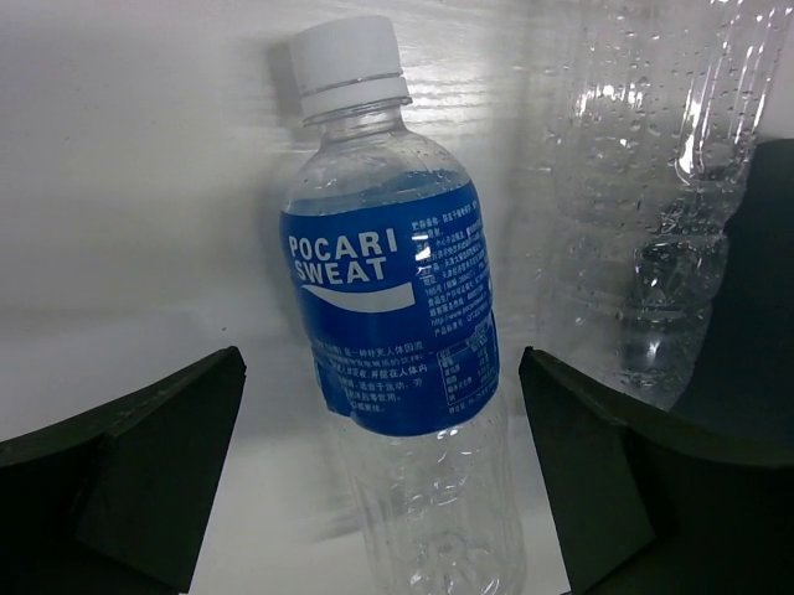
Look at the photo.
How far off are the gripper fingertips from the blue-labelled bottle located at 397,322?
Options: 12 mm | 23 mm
23 mm

